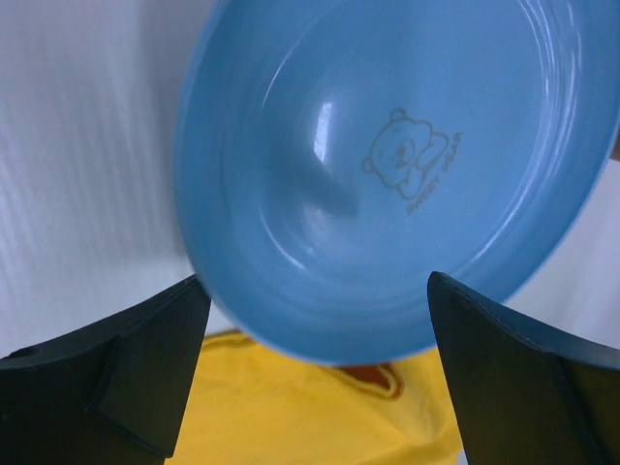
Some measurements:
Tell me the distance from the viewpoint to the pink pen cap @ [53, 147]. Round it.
I can't spot any pink pen cap.
